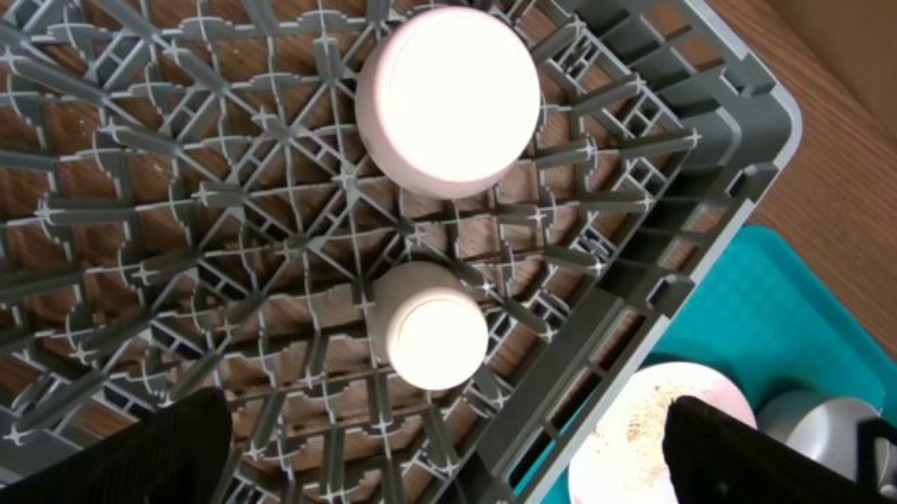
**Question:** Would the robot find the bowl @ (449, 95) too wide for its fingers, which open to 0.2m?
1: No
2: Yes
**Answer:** 1: No

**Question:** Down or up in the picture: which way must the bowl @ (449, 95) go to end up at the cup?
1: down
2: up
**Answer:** 1: down

